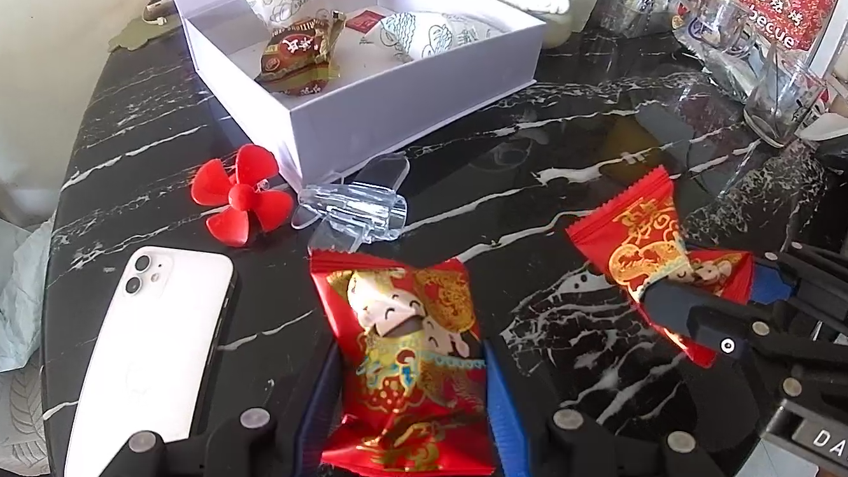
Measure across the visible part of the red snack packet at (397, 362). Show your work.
Real size: about 3.9 cm
Endpoints: (345, 366), (481, 358)
Apparent size = sqrt((481 - 345)^2 + (366 - 358)^2) = 136 px
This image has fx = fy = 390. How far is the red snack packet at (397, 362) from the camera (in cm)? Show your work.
Distance = focal length * real size / apparent size = 390 * 3.9 / 136 = 11.2 cm
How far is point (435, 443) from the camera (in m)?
0.10
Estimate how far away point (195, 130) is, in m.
0.26
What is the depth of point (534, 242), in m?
0.21
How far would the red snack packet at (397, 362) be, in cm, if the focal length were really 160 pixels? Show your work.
Distance = focal length * real size / apparent size = 160 * 3.9 / 136 = 4.6 cm
